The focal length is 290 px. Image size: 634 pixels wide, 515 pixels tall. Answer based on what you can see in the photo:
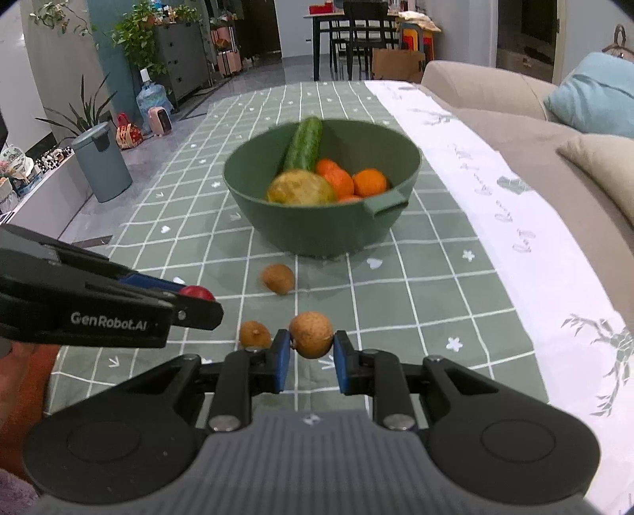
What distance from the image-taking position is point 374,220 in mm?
233

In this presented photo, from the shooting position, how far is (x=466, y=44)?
1.595 meters

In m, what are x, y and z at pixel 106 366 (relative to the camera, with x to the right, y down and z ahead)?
(-0.193, 0.093, 0.217)

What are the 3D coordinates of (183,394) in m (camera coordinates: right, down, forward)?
(-0.034, 0.033, 0.067)

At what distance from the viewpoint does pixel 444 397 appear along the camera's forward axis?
65mm

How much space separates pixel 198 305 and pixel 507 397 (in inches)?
5.40

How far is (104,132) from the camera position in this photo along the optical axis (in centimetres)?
110.1

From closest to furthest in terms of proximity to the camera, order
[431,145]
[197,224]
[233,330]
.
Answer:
[233,330]
[197,224]
[431,145]

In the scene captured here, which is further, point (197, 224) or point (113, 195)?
point (113, 195)

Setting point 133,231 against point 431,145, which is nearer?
point 133,231

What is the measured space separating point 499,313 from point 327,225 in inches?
6.59

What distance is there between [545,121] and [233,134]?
0.836 metres

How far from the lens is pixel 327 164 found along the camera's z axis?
329mm

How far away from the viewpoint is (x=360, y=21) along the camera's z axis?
86.04 inches

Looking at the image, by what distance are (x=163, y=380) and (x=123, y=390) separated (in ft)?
0.053

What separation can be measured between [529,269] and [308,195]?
0.235 meters

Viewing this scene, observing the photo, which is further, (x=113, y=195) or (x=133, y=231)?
(x=113, y=195)

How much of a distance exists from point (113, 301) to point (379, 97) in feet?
2.523

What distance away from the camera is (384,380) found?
3.02 inches

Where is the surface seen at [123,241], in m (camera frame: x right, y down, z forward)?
(-0.255, -0.034, 0.341)

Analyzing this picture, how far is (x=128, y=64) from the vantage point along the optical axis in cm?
179.9

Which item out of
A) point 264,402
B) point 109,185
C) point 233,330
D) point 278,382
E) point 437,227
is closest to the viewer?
point 278,382

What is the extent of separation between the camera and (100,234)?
1106mm
